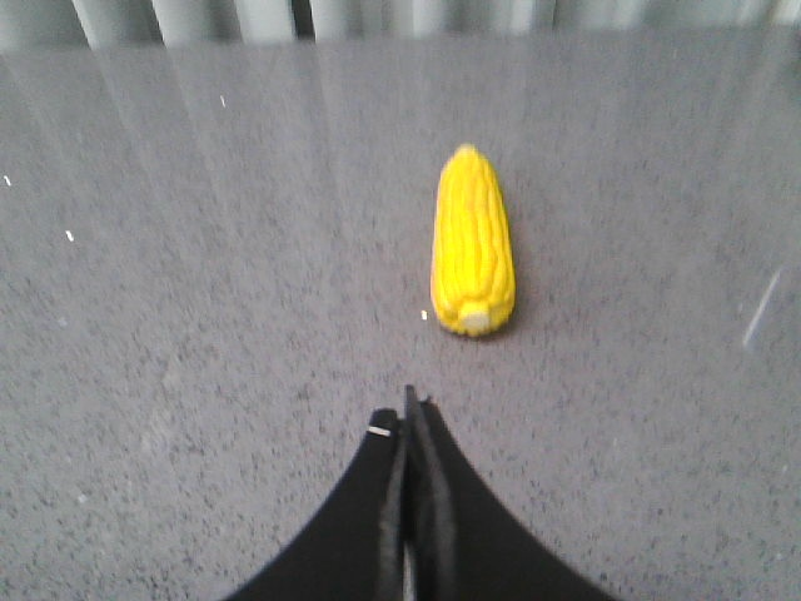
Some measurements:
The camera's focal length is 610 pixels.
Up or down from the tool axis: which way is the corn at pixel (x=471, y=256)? down
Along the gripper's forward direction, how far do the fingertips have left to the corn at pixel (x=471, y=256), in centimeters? 24.8 centimeters
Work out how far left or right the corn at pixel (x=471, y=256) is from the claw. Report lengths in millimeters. 39 millimeters to the right
